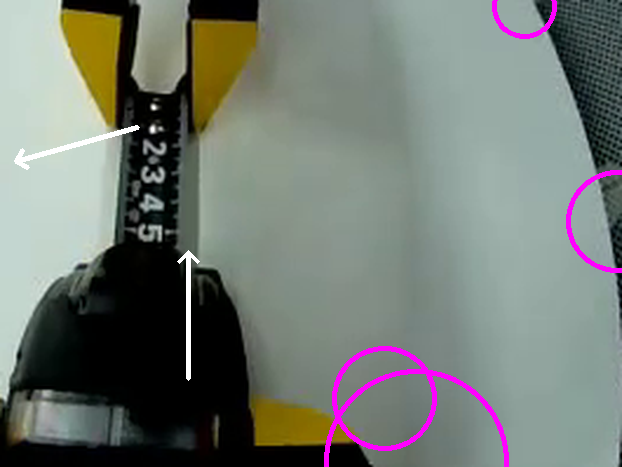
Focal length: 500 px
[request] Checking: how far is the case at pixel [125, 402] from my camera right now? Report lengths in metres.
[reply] ~0.078 m
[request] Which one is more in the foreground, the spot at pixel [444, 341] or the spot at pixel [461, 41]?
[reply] The spot at pixel [444, 341]
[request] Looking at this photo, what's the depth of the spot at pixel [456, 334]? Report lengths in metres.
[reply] ~0.190 m
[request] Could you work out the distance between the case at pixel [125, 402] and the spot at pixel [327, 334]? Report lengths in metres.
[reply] ~0.105 m
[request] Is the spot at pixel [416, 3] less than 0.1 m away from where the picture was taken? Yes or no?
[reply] No
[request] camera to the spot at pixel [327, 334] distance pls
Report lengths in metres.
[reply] ~0.176 m
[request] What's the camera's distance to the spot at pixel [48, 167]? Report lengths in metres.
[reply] ~0.162 m
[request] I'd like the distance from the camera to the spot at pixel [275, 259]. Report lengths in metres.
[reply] ~0.178 m
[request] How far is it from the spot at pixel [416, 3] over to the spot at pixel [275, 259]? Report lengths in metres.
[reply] ~0.155 m
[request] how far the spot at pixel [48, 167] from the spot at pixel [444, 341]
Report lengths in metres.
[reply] ~0.166 m
